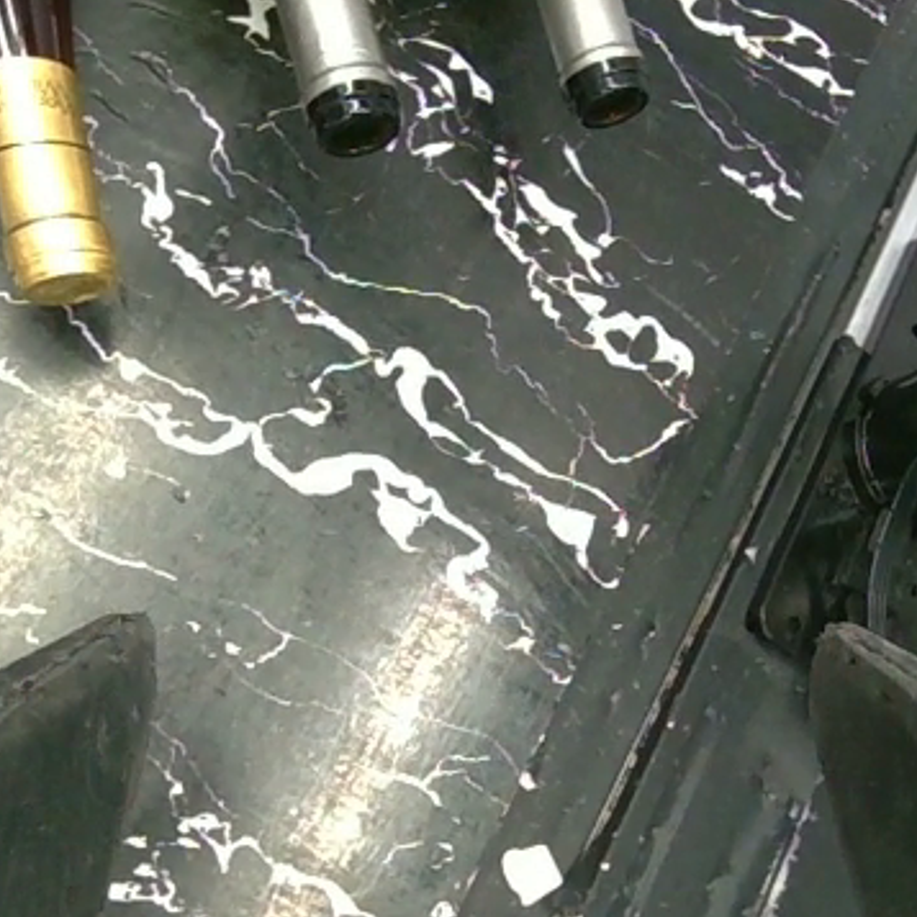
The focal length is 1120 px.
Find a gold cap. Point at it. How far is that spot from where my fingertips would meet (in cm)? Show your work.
Where the fingertips would meet: at (478, 644), depth: about 14.9 cm
Gold cap: at (57, 245), depth: about 30.0 cm
Forward = object depth - fingertip depth = 30.0 - 14.9 = 15.1 cm
Right of the fingertips: about -11.6 cm
Down from the fingertips: about -9.0 cm
Straight-line distance = sqrt(forward^2 + right^2 + down^2) = sqrt(15.1^2 + (-11.6)^2 + (-9.0)^2) = 21.1 cm
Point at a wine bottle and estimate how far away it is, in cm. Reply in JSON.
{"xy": [14, 70], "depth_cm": 30.1}
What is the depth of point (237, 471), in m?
0.355
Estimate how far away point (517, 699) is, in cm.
37.4
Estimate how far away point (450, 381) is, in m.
0.387
